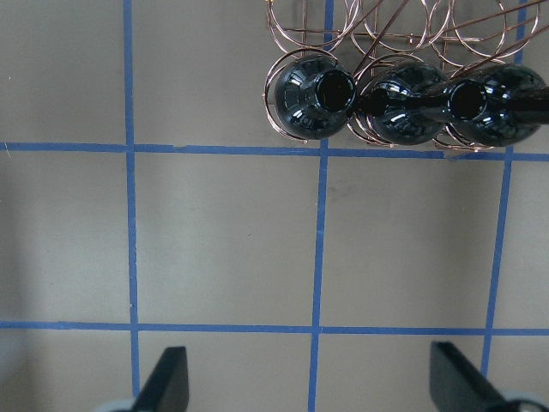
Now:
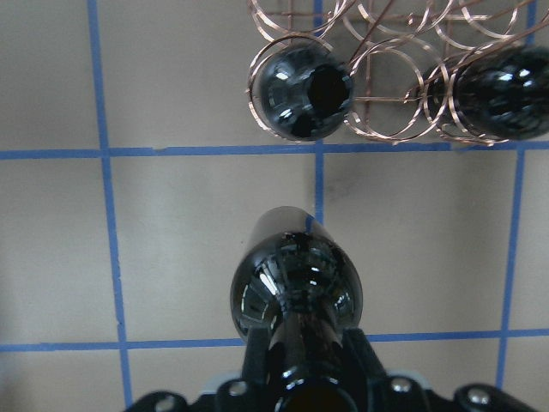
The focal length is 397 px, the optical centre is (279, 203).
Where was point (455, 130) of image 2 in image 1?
[447, 139]
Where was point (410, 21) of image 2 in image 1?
[410, 41]
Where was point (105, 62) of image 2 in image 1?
[135, 66]
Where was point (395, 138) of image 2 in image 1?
[393, 144]
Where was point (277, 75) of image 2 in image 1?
[292, 80]
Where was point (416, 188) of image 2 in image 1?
[411, 192]
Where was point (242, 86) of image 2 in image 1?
[257, 92]
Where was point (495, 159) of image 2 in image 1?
[484, 168]
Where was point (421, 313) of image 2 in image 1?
[413, 309]
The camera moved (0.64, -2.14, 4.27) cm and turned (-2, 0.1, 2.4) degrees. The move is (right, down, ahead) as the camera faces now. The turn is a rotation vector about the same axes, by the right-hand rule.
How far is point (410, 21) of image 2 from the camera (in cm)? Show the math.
Same point in image 1: (410, 41)
Lens distortion: small
Without the rotation = (410, 41) rotated by (2, -0.1, -2.4) degrees = (404, 19)
Parallax in x = 404 - 410 = -6 px, too small to triangulate
Estimated depth ≈ 42.7 cm
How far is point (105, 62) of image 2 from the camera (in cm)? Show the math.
Same point in image 1: (135, 66)
Lens distortion: small
Without the rotation = (135, 66) rotated by (2, -0.1, -2.4) degrees = (126, 56)
Parallax in x = 126 - 105 = 21 px
Pixels from centre = 126 - 279 = -153 px
Depth = (focal length × move right - pixels from centre × move ahead) / parallax = (397 × 0.64 - (-153) × 4.27) / 21 = (254.08 - (-653.31)) / 21 = 907.39 / 21 = 43.2 cm
